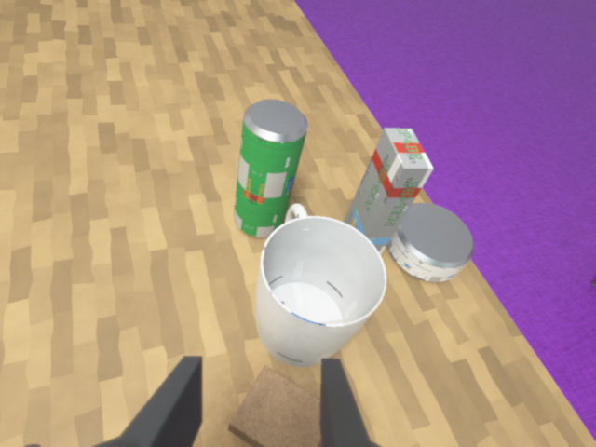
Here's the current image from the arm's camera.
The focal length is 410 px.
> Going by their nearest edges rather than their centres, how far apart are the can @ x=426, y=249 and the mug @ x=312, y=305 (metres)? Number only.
0.083
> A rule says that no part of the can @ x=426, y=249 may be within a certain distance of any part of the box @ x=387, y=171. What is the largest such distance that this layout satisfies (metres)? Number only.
0.023
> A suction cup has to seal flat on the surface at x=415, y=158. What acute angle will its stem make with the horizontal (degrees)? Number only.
90
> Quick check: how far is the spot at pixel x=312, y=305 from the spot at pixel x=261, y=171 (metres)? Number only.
0.130
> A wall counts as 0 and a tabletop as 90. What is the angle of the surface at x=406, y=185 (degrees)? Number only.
0
